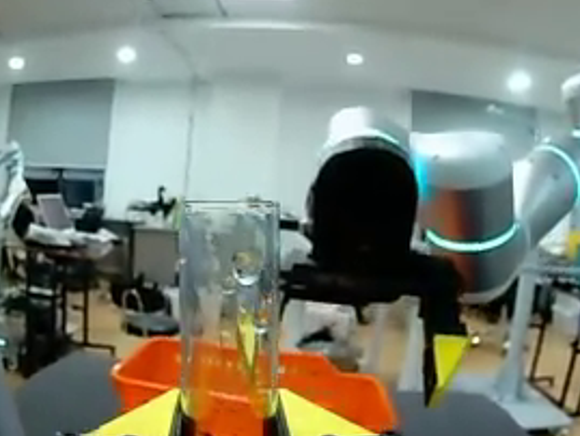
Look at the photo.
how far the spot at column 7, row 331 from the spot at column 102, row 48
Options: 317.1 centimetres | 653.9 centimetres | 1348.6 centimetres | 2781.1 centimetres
317.1 centimetres
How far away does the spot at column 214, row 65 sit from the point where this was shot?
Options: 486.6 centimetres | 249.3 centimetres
486.6 centimetres
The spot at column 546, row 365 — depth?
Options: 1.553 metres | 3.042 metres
3.042 metres
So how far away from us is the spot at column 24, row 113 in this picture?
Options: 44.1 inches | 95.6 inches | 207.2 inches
207.2 inches
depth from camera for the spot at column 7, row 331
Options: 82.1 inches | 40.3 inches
82.1 inches
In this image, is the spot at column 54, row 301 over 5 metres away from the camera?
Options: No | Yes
No
